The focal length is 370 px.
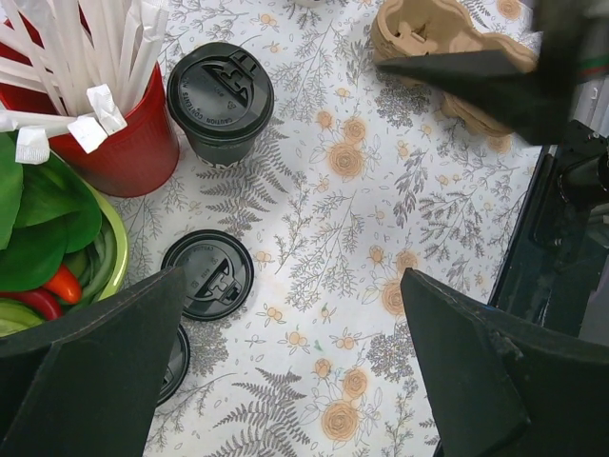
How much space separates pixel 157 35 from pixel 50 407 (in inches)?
8.24

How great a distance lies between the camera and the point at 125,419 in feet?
0.326

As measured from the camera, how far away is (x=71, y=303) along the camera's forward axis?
0.304 metres

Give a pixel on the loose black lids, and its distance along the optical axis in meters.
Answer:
(207, 274), 0.386 meters

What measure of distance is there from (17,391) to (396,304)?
15.85 inches

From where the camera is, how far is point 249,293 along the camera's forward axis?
396 mm

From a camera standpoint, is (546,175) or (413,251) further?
(546,175)

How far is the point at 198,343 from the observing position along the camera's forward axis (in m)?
0.377

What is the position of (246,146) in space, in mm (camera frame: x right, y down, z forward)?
(-45, -77, 334)

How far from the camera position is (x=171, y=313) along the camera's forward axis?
13.5 cm

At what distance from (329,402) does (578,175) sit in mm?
419

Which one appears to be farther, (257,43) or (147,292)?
(257,43)

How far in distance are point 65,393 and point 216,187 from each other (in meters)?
0.348

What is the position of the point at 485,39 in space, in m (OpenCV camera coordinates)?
(0.223, -0.227, 0.436)

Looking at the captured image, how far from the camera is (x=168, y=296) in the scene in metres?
0.133

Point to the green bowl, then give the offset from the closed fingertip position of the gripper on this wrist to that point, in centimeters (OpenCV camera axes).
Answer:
(112,249), offset (-15.5, -0.3, 16.6)

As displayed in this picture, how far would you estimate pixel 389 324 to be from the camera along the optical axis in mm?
421

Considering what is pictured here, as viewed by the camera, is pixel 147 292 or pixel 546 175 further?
pixel 546 175

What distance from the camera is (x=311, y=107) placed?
0.450 metres
